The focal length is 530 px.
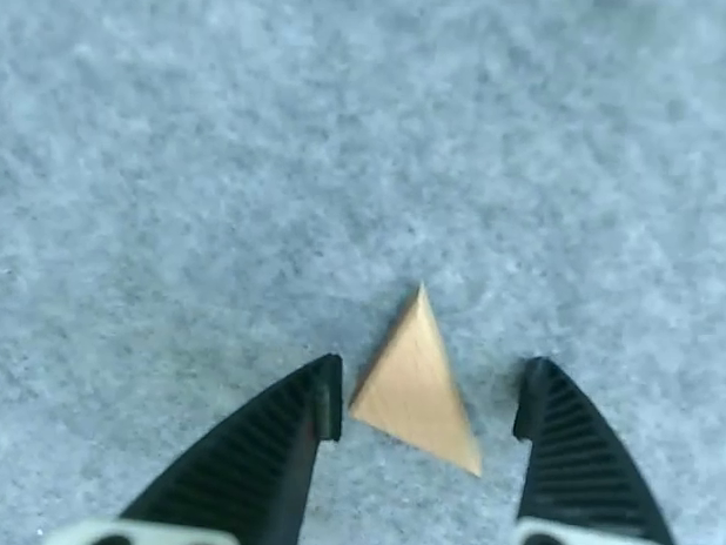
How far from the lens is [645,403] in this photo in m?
0.096

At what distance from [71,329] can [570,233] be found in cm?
11.0

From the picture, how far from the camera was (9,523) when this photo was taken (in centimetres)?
17.6

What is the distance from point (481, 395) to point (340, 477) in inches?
1.73

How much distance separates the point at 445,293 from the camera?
0.315 ft

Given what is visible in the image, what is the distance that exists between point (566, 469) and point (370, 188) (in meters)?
0.056

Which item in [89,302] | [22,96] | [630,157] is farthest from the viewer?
[89,302]

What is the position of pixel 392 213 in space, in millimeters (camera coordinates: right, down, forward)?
(5, -10, 91)

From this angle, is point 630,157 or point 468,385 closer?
point 630,157

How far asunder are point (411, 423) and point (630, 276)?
0.052m

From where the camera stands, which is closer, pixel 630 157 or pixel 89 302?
pixel 630 157

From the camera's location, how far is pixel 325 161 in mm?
90

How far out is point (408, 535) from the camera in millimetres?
131

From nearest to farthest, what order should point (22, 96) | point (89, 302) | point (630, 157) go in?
point (630, 157) → point (22, 96) → point (89, 302)

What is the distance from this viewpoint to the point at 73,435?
142mm

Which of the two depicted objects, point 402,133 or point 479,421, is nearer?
point 402,133

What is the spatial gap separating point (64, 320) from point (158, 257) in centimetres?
3.4

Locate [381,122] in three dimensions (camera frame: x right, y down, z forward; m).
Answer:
(0.003, -0.024, 0.085)

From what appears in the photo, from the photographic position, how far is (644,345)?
3.59 inches

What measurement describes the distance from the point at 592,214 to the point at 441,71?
0.032 m

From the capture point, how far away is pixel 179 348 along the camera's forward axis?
0.120 metres

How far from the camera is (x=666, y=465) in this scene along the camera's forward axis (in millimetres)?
101

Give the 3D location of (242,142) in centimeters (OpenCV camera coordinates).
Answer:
(-2.1, -2.2, 9.2)
